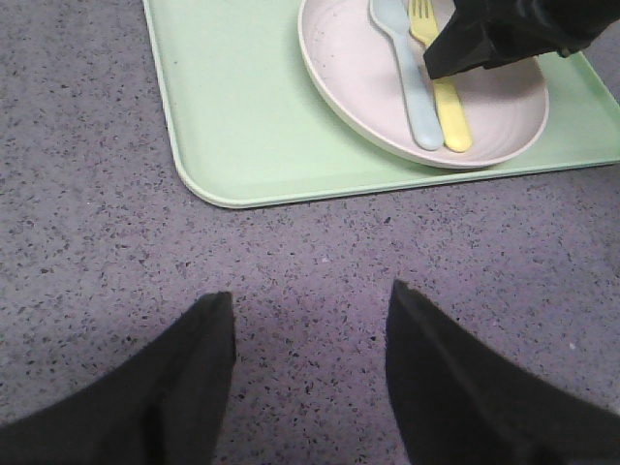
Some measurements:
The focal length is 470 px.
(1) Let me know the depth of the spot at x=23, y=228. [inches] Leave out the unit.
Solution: 9.5
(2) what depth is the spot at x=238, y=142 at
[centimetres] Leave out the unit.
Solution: 30.1
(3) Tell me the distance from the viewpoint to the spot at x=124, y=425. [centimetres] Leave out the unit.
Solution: 6.4
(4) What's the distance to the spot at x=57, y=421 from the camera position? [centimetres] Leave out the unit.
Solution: 6.6
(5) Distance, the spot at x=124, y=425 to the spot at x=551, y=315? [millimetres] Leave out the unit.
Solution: 300
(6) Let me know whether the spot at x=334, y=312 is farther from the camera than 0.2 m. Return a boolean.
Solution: true
